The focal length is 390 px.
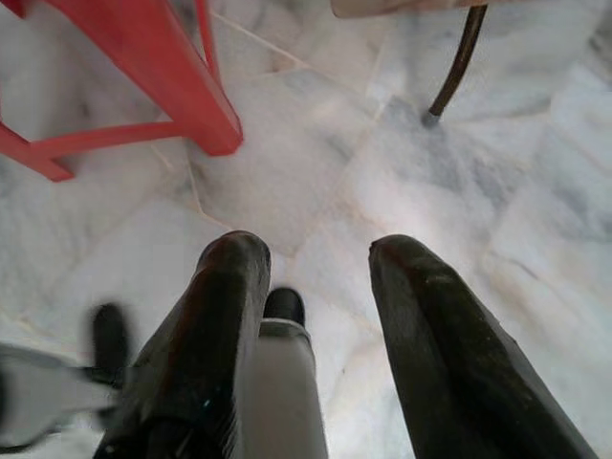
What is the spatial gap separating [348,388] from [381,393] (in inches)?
2.14

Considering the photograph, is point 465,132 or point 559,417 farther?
point 465,132

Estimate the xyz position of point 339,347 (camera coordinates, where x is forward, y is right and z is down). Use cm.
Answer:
(63.8, 6.7, 20.9)

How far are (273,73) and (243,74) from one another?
54mm

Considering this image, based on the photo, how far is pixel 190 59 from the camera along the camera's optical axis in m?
0.442

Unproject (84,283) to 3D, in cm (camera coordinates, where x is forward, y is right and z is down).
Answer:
(65.0, -36.4, 10.4)

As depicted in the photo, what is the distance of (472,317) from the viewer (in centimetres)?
6.3

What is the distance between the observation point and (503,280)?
65.1 cm

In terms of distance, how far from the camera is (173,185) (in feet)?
2.163

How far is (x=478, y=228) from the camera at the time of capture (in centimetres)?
65.7

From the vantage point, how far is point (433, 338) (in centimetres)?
6.3

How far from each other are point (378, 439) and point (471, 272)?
31.9cm

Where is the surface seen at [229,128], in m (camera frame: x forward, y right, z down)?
(0.601, -0.109, -0.146)

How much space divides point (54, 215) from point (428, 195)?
0.643 meters

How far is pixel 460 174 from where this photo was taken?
0.662 m

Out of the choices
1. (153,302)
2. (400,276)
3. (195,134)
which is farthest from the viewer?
(153,302)

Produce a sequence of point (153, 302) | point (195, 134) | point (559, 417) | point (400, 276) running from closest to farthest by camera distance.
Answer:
point (559, 417) → point (400, 276) → point (195, 134) → point (153, 302)

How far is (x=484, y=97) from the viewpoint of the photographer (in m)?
0.671

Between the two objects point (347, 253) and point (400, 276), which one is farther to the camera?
point (347, 253)

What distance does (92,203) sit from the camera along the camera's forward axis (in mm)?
657

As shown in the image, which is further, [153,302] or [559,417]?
[153,302]

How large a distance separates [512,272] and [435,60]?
392mm

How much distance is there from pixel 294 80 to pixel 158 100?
0.295 metres
